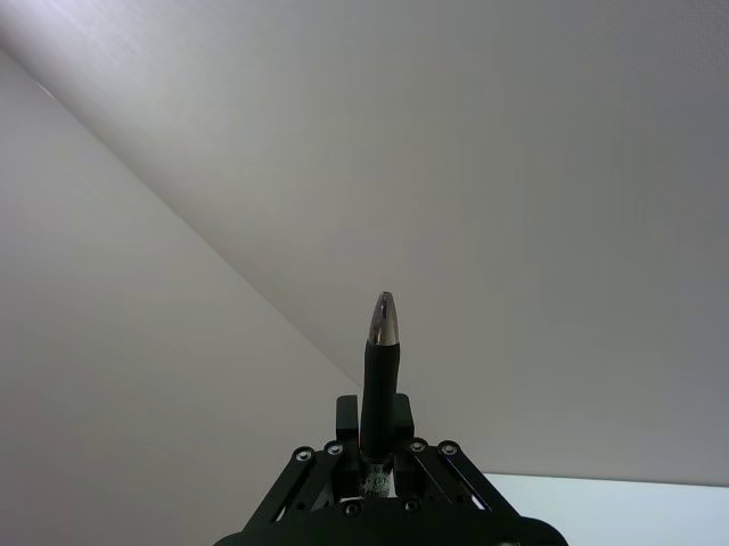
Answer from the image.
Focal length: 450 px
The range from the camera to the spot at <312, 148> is 0.395 m.
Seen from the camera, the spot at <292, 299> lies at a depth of 0.733 m.
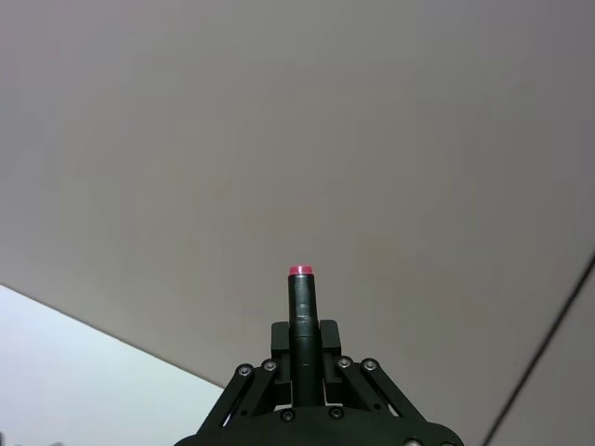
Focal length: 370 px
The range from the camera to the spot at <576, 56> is 0.182 m.
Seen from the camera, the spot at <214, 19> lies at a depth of 0.248 m.
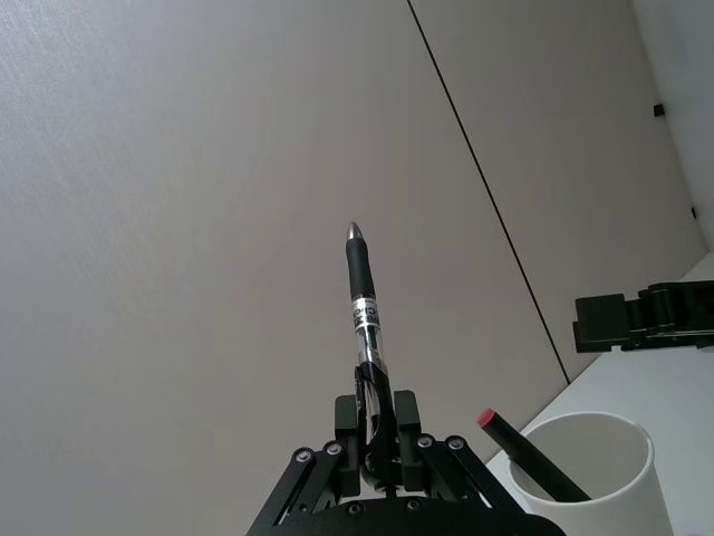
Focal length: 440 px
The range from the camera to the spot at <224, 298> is 0.370 m.
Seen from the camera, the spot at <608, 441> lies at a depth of 0.303 m.
